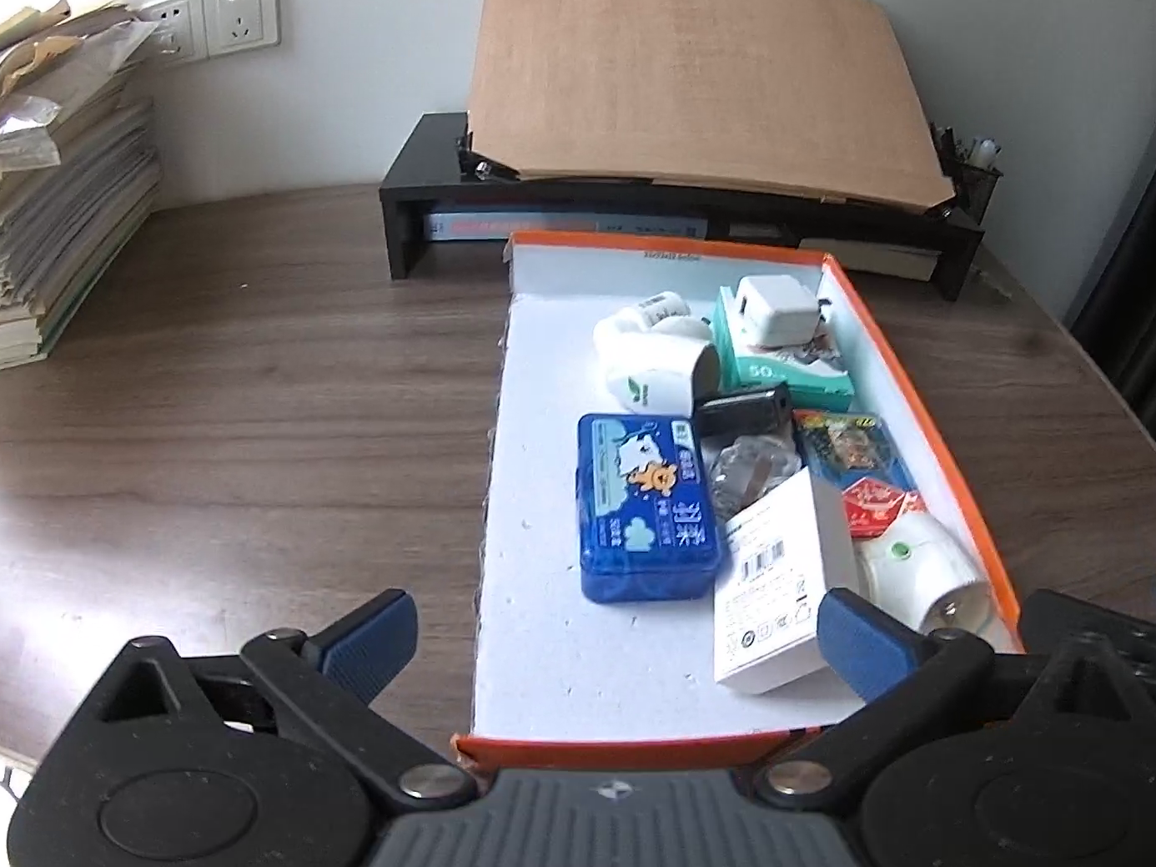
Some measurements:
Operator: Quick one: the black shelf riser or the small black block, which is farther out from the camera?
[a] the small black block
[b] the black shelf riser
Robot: [b] the black shelf riser
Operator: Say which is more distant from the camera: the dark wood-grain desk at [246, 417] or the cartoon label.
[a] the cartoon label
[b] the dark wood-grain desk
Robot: [b] the dark wood-grain desk
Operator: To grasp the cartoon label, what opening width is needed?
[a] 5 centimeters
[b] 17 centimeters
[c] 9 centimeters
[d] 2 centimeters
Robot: [a] 5 centimeters
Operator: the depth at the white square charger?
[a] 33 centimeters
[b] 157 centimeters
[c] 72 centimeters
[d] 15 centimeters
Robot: [a] 33 centimeters
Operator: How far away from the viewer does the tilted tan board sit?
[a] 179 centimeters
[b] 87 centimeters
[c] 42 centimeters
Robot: [c] 42 centimeters
